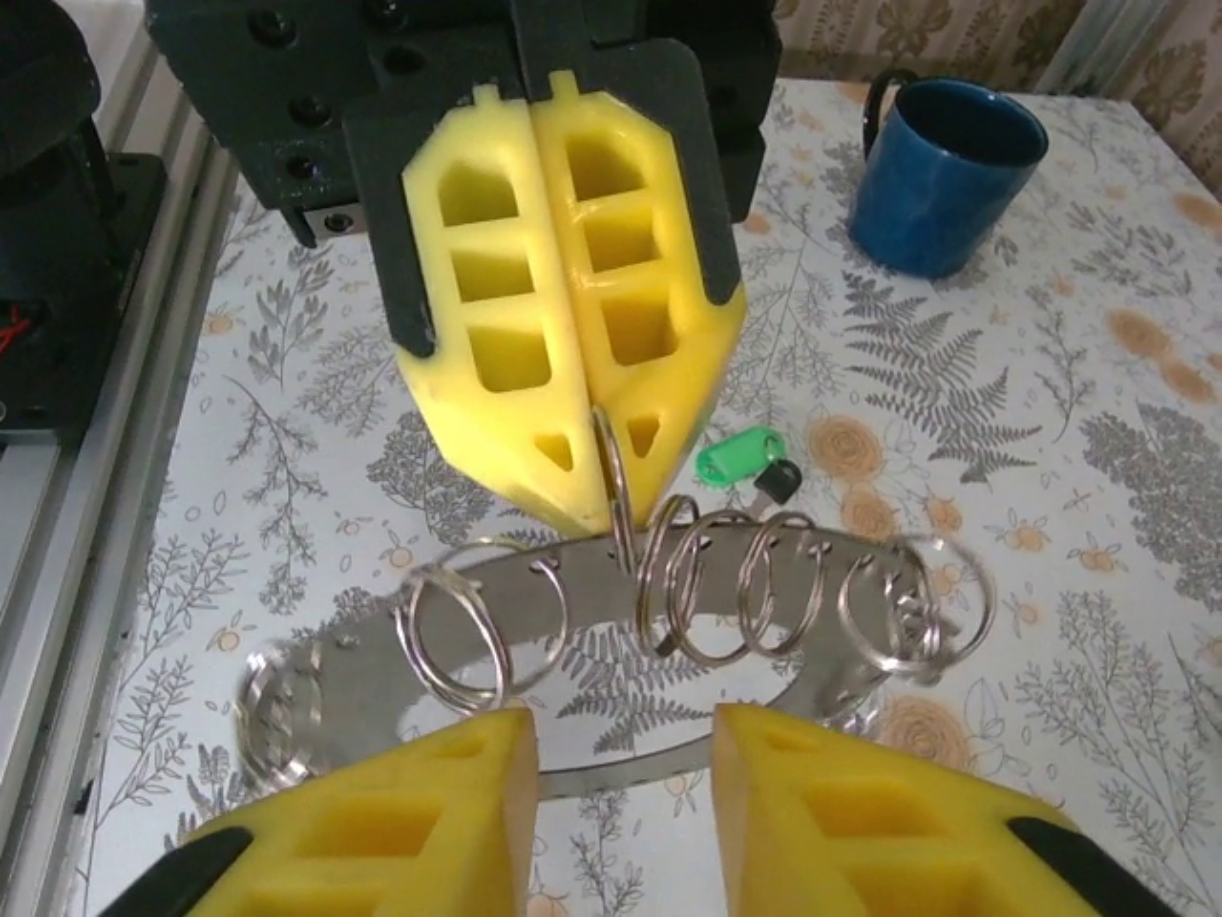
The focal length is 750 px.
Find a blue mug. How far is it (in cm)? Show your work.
Pixel: (948, 201)
Endpoints: (926, 278), (965, 83)
Size in the image = √((965 − 926)² + (278 − 83)²) = 199 px
Physical size ≈ 11.7 cm
Distance = focal length × physical size ÷ size in the image = 750 × 11.7 ÷ 199 = 44.1 cm
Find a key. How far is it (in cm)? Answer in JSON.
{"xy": [778, 482], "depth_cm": 36.0}
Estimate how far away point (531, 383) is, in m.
0.112
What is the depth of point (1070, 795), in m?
0.296
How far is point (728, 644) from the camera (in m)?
0.314
